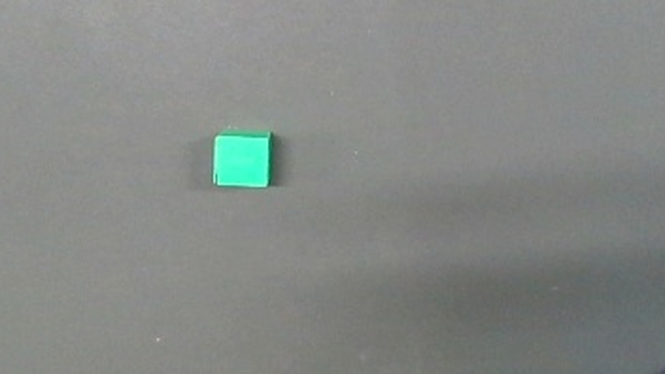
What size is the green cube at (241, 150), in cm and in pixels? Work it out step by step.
Real size ≈ 4.0 cm
Opposite edges: (240, 185), (243, 130)
Size in pixels = √((243 - 240)² + (185 - 130)²) = 55 px
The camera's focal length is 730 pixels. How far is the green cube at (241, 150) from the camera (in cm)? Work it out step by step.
Distance from the camera = focal length × real size / size in pixels = 730 × 4.0 / 55 = 53.1 cm
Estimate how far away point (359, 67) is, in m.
0.53
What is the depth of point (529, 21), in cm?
53.0
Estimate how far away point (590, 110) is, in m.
0.54
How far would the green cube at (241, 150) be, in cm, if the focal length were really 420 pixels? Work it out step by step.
Distance from the camera = focal length × real size / size in pixels = 420 × 4.0 / 55 = 30.5 cm
